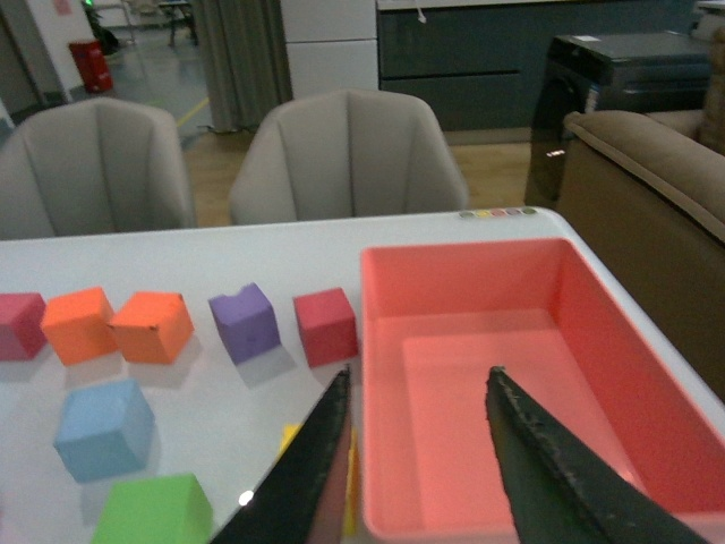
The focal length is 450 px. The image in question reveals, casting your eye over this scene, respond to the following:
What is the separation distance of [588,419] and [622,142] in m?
1.177

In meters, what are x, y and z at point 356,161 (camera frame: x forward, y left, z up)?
(0.977, 0.015, 0.251)

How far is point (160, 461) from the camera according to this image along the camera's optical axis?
1.407 ft

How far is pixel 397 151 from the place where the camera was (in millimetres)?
952

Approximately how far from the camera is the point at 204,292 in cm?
64.7

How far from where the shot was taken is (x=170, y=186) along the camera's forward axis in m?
0.903

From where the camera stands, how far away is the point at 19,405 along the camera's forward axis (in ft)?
1.620

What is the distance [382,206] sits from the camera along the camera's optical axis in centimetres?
99.5

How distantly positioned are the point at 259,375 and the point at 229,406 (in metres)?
0.049

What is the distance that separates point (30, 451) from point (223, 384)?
192mm

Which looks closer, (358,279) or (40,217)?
(358,279)

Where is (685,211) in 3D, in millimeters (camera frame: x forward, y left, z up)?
(1072, -775, 159)

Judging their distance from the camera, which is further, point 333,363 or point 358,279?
point 358,279

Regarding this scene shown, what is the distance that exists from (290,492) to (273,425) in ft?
1.375

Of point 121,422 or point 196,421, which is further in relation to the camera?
point 196,421

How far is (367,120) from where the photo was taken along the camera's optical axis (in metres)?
0.951

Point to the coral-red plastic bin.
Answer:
(465, 253)

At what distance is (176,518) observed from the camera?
0.317 m
